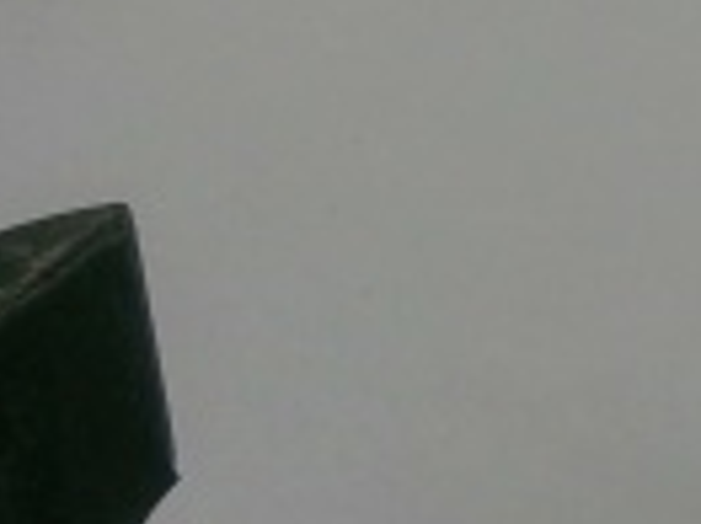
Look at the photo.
Tell me if the spot at (660, 125) is nearer to the camera than 0.2 m. Answer yes or no.
No
Range to the spot at (286, 366)? Report lengths in m.
0.236
which is deeper the spot at (179, 382) or the spot at (232, 104)
spot at (232, 104)
Which sits further from the lens, the spot at (494, 435) or the spot at (13, 200)?
spot at (13, 200)
Compute the norm of the vector from the spot at (232, 104) to the spot at (494, 435). Report lengths in m.
0.145
How far is the spot at (660, 125) located from the spot at (286, 366)? Report lengths in m.
0.112
